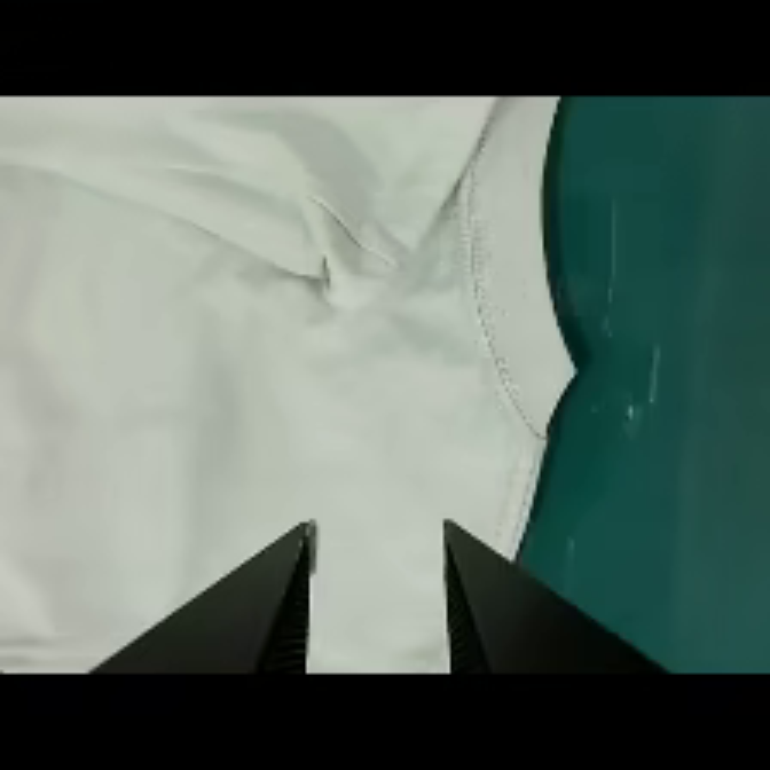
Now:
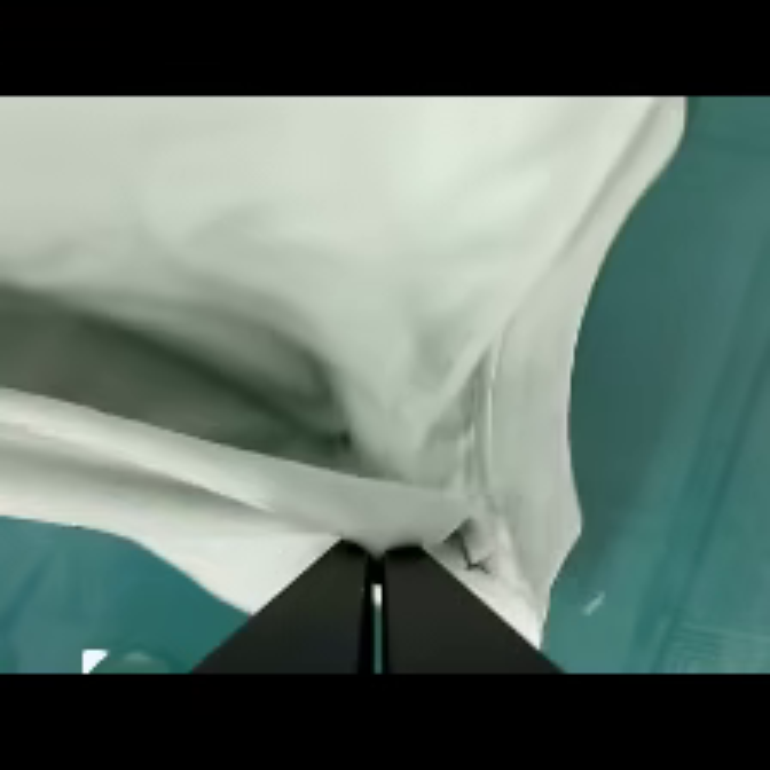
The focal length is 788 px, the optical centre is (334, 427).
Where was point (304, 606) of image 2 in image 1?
on the gripper
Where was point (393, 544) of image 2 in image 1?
on the gripper
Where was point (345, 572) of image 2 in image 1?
on the gripper
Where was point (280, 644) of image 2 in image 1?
on the gripper
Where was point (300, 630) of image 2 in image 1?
on the gripper
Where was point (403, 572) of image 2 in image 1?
on the gripper
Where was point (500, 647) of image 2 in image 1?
on the gripper
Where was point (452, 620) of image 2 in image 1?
on the gripper
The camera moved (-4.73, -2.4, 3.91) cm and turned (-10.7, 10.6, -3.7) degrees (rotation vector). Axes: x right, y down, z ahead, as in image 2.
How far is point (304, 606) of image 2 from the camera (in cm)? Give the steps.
Match in image 1: it moves with the camera, so can't triangulate
Estimated depth ≈ 12.3 cm
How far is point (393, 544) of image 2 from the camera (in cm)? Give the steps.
Match in image 1: it moves with the camera, so can't triangulate
Estimated depth ≈ 15.2 cm
